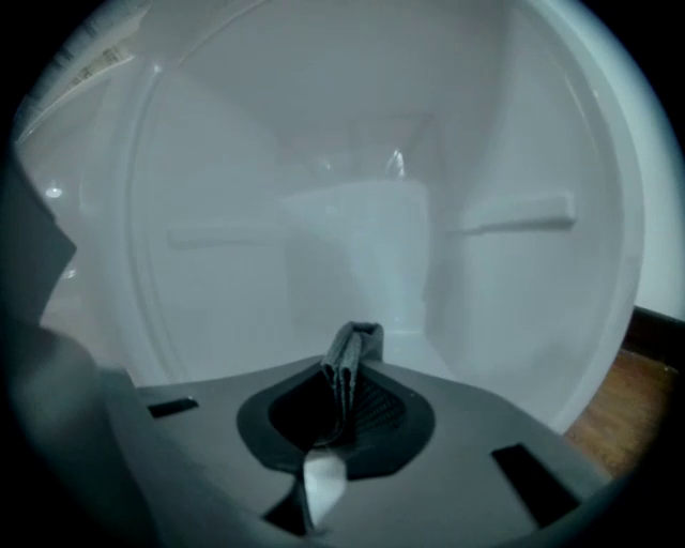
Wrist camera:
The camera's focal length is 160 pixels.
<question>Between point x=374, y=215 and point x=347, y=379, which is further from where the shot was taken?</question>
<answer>point x=374, y=215</answer>
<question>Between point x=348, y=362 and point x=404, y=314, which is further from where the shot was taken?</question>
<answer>point x=404, y=314</answer>
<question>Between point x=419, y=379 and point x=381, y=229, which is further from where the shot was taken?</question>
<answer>point x=381, y=229</answer>
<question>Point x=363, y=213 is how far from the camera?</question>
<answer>17.3 cm</answer>
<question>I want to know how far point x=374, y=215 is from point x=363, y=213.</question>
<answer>1.2 cm</answer>
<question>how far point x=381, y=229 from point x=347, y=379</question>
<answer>14.8 cm</answer>
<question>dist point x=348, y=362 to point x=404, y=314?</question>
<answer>12.2 cm</answer>
